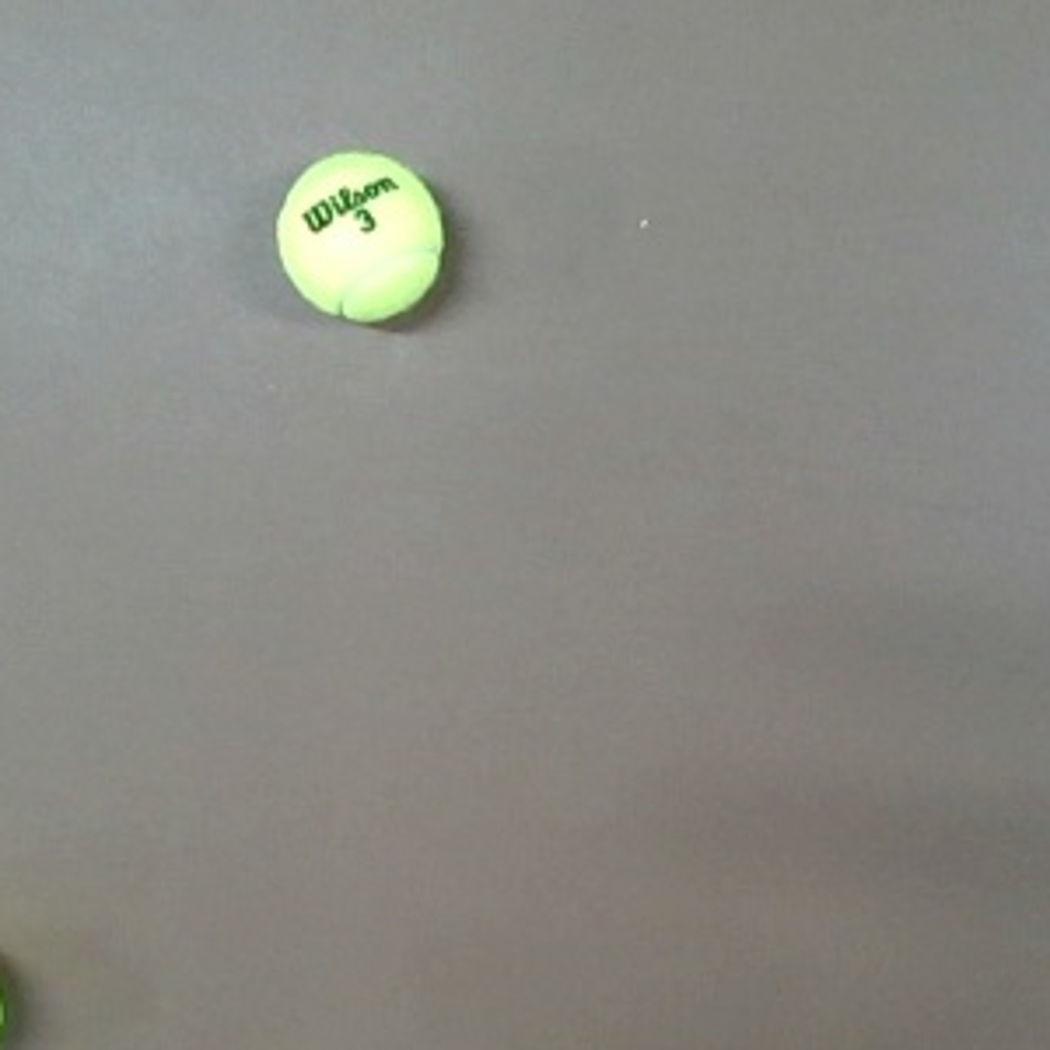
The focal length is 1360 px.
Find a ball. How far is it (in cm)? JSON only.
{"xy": [362, 225], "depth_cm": 54.9}
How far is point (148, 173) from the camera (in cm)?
60.5
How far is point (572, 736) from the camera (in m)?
0.654
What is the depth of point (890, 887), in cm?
66.8
